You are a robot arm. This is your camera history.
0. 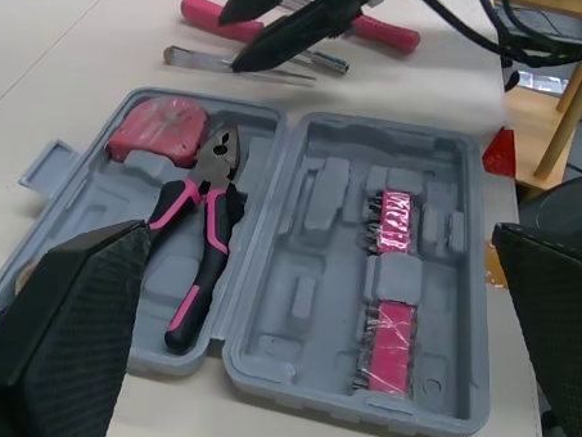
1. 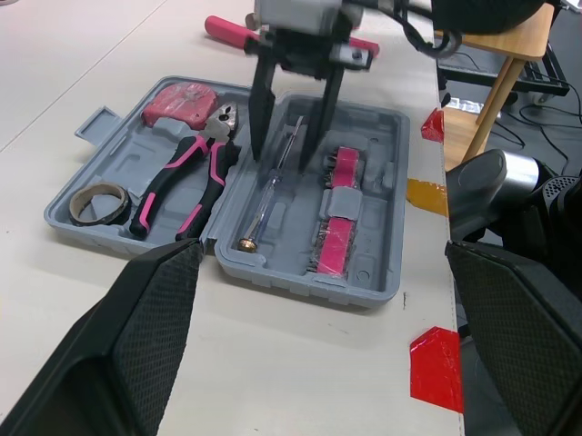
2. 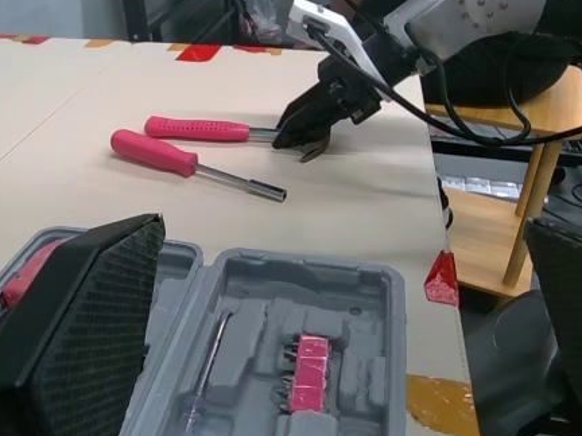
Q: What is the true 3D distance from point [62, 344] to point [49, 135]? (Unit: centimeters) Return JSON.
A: {"result_cm": 52.1}
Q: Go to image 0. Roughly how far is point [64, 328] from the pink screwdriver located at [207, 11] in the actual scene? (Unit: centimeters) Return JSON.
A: {"result_cm": 42.9}
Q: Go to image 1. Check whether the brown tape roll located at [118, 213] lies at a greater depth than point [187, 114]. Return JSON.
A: {"result": false}
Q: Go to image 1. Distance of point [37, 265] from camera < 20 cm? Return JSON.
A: {"result": false}
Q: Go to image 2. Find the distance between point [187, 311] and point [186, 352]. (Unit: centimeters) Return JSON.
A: {"result_cm": 2.9}
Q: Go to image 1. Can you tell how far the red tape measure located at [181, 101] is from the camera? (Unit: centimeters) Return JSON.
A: {"result_cm": 34.0}
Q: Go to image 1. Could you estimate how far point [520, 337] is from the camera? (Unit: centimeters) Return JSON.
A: {"result_cm": 7.0}
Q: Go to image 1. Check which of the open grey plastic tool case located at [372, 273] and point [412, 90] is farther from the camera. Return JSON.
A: {"result": "point [412, 90]"}
